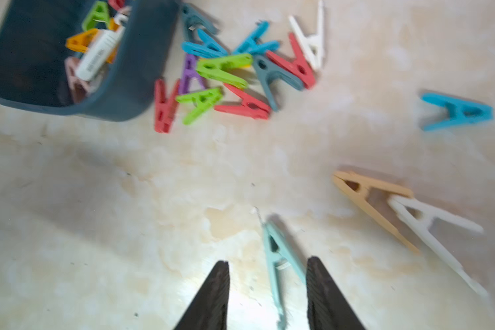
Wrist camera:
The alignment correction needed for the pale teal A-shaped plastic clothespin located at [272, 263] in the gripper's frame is 0.1 centimetres right and 7.7 centimetres down.
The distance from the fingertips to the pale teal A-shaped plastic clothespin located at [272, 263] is 10.1 centimetres.
